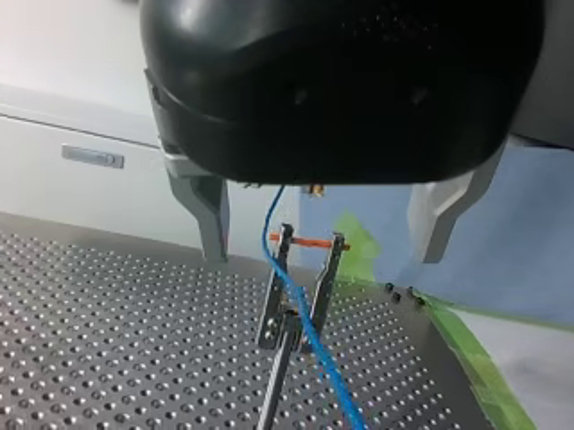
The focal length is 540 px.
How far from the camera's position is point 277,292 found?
0.26 meters

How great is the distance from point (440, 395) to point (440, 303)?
9.34 inches

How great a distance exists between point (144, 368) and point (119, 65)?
994 millimetres

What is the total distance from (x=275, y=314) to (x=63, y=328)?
0.24 meters

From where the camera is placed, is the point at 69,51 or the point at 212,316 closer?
the point at 212,316

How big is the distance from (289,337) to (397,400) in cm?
21.7

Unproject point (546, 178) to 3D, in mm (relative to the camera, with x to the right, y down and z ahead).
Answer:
(507, -72, 1081)

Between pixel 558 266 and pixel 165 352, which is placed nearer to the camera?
pixel 165 352

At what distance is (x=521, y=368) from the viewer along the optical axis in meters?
0.56

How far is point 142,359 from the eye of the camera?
0.42 m

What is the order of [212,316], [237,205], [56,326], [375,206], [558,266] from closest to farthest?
[56,326], [212,316], [558,266], [375,206], [237,205]

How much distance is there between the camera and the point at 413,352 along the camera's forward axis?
1.754 feet

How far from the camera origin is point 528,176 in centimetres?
108.3

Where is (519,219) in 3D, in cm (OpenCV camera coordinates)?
(41.8, 0.8, 99.0)

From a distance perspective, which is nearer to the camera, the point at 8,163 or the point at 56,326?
the point at 56,326

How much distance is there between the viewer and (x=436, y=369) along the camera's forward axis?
51.0 centimetres

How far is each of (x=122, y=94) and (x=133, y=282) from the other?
2.721 ft

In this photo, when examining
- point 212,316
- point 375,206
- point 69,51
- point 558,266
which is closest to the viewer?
point 212,316

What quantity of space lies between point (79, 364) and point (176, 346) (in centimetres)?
8.0

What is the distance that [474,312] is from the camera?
701 millimetres

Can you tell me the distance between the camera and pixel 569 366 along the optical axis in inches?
23.65

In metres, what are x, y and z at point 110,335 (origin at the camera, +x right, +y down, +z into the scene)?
(-0.143, 0.098, 0.437)

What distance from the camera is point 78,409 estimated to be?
346mm
